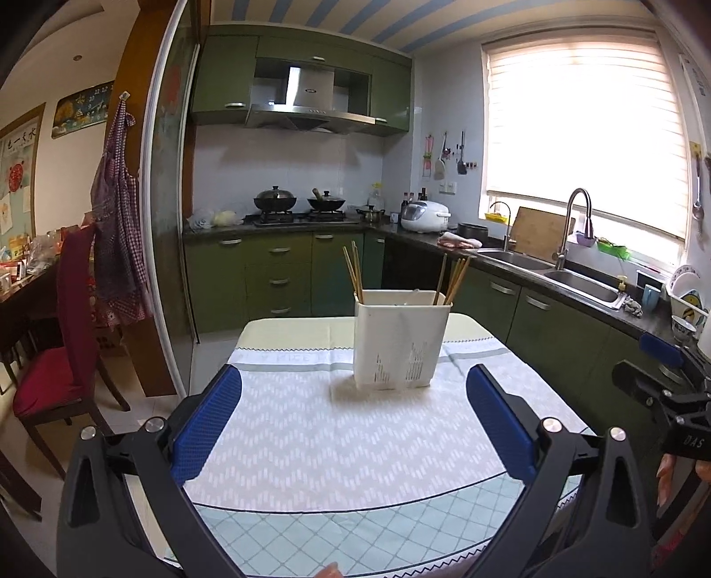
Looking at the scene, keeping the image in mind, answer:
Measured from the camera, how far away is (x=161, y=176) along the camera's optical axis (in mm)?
982

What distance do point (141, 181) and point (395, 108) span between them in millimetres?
2012

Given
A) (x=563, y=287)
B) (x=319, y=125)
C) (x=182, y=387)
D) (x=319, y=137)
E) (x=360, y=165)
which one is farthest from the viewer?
(x=360, y=165)

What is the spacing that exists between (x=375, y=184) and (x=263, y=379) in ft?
7.840

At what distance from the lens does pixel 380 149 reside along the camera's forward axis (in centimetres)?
242.4

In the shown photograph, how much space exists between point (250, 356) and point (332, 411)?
0.701 feet

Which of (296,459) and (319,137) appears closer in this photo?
(296,459)

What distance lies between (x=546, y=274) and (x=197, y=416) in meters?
1.288

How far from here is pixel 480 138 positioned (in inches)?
60.91

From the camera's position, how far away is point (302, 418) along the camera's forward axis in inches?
14.56

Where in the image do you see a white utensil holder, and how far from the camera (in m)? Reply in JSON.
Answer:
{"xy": [400, 340], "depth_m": 0.403}

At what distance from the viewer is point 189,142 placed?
153.8cm

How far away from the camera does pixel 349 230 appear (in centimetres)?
195.0

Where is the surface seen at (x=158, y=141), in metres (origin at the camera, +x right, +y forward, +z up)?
(-0.857, 0.842, 0.665)

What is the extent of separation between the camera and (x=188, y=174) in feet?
5.408

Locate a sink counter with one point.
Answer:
[578, 285]

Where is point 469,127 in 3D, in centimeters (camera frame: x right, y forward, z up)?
(84.8, 159.6, 118.9)

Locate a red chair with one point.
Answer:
(58, 356)

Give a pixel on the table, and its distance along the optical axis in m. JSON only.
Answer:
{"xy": [338, 525], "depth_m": 0.212}

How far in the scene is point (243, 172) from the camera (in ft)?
6.406

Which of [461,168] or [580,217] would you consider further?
[461,168]
